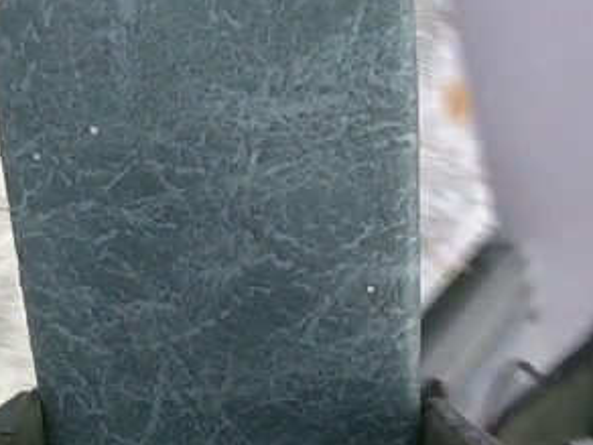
How far does point x=177, y=108 lie from the point of view of this shot? Round it. about 5 inches
How far into the scene is point x=451, y=419, counting from the camera? Round it. about 5 inches
Judge whether point x=3, y=216 lies more than 30 inches away from the camera. no
What is the distance between the camera and point x=299, y=356? Round it. about 5 inches
What's the as-the-crow-flies distance from point x=3, y=216 to point x=368, y=135? Round it. about 10 inches
Give the depth of point x=173, y=255 relative to the camera. Round it. about 5 inches
Let me know whether point x=368, y=135 is farther from the camera than 8.9 inches. no
Depth to point x=86, y=336, please. Round it. about 5 inches
